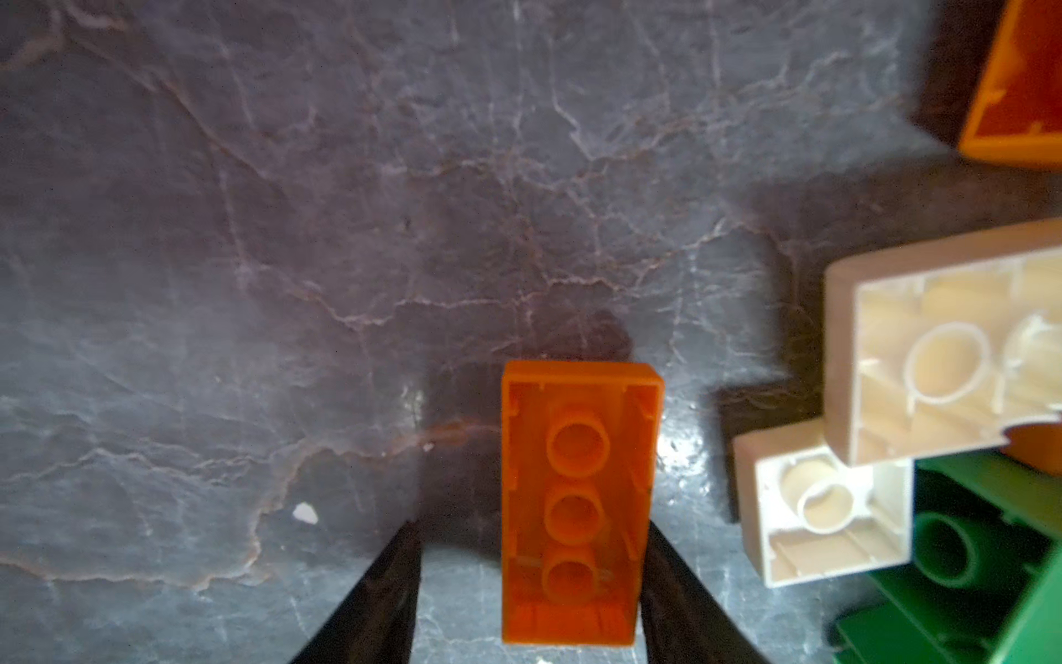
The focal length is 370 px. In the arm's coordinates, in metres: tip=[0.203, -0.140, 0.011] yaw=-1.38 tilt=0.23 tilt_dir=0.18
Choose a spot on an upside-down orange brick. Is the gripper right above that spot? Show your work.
Upside-down orange brick: pixel (577, 500)
Going straight down, the gripper lands at: (527, 540)
Offset right in the picture ~ 0.010 m
Offset up in the picture ~ 0.017 m
Picture right, in the arm's axes = (cos(yaw), sin(yaw)) = (cos(-1.38), sin(-1.38)) = (0.190, -0.982)
Picture up, in the arm's axes = (-sin(yaw), cos(yaw)) = (0.982, 0.190)
Move = offset right * picture right + offset up * picture up = 0.010 * (0.190, -0.982) + 0.017 * (0.982, 0.190) = (0.019, -0.007) m
Target = tip + move = (0.203, -0.140) + (0.019, -0.007) = (0.222, -0.147) m
Distance to move = sqrt(0.019**2 + (-0.007)**2) = 0.02025 m
Lined up (within 0.02 m)? 0.02025 >= 0.02, so no
